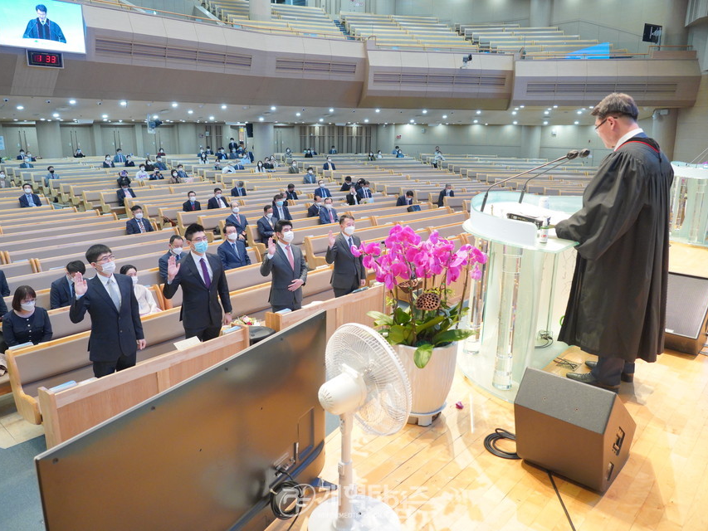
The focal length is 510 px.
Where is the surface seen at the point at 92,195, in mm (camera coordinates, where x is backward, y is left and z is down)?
(-12908, 6668, -1788)

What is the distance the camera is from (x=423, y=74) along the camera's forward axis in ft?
66.5

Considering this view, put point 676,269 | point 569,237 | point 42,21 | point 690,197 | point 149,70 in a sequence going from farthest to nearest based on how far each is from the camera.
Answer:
point 149,70 → point 42,21 → point 690,197 → point 676,269 → point 569,237

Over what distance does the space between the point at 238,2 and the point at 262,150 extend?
6551mm

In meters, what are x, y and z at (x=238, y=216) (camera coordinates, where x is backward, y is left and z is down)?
(-9.18, 2.08, -0.89)

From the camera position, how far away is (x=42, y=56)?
13956mm

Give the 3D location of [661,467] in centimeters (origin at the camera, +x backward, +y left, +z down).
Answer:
(-266, -158, 104)

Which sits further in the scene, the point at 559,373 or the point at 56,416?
the point at 559,373

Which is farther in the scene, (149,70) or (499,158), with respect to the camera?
(499,158)

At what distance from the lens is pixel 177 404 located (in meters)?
1.20

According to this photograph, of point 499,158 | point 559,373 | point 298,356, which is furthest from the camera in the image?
point 499,158

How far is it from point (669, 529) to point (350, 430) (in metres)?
1.57

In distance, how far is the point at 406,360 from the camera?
2.88 m

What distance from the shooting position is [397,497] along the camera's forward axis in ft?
7.80

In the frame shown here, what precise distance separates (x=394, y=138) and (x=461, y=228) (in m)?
23.2

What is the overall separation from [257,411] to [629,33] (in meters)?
25.5

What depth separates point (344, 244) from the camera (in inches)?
218

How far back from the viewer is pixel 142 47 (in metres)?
15.6

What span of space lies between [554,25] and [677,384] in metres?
25.9

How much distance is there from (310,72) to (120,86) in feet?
21.5

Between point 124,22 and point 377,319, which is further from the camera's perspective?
point 124,22

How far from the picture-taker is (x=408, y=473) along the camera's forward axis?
2560mm

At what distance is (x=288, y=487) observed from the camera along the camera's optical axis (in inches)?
63.8
